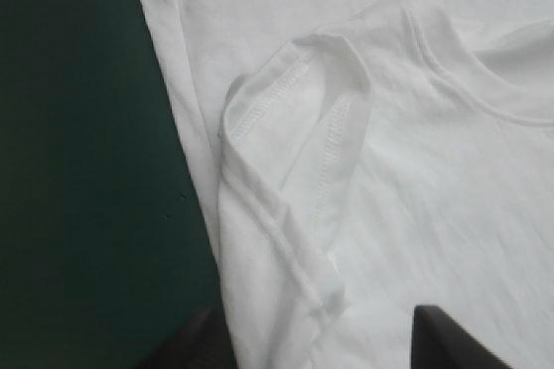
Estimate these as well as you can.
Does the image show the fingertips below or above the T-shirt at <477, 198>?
Below
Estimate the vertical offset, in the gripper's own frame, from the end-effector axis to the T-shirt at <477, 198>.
Down: 0.023 metres
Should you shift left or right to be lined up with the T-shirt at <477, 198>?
Right
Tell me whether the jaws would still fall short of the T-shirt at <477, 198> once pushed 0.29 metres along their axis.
No
